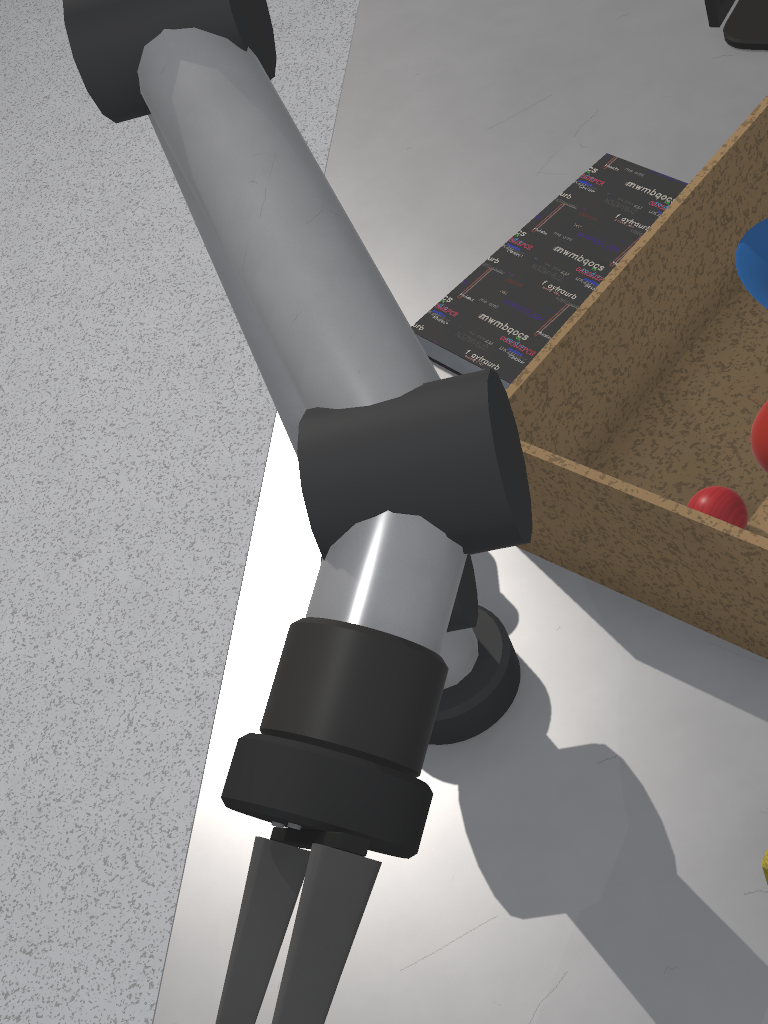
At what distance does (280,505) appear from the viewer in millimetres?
1233

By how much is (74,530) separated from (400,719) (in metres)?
1.766

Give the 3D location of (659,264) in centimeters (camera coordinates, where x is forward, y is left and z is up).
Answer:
(113.5, -19.0, 17.1)

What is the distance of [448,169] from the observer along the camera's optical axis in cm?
143.9

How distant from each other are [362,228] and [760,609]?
0.594m

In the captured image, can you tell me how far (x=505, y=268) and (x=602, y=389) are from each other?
0.193 m

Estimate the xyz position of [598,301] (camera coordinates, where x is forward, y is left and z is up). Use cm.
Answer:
(109.5, -14.3, 14.0)

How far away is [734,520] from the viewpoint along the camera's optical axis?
3.446ft

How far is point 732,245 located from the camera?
3.930 ft

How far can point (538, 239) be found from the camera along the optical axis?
1.297 meters

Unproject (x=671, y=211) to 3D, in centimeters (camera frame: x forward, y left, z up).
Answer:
(112.6, -19.7, 20.6)

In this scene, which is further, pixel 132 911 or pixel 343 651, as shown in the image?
pixel 132 911

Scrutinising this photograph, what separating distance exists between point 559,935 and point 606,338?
0.405 m

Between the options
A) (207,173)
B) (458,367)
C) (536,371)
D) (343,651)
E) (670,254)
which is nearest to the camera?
(343,651)

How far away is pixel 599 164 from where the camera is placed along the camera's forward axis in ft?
4.378

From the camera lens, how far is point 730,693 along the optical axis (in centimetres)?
100.6

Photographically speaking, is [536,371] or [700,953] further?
[536,371]

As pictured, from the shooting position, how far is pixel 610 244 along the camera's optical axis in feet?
4.156

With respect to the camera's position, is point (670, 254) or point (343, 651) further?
point (670, 254)

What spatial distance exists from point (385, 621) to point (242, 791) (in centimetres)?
8.3

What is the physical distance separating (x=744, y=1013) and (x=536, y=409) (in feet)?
1.330

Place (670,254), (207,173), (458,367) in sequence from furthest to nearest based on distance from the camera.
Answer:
(458,367), (670,254), (207,173)

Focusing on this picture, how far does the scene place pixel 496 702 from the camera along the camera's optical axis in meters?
1.031
